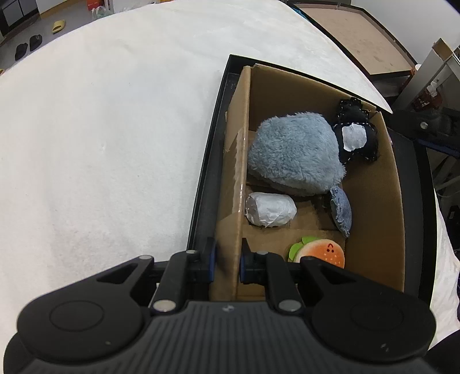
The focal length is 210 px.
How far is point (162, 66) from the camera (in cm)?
27.4
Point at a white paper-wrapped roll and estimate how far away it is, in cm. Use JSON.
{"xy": [266, 209], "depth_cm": 17.4}
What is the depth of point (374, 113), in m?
0.173
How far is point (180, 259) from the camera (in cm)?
9.5
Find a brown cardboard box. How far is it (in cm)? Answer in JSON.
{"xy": [266, 92], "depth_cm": 17.3}
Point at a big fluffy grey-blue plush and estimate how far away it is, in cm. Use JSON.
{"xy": [293, 153], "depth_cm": 15.6}
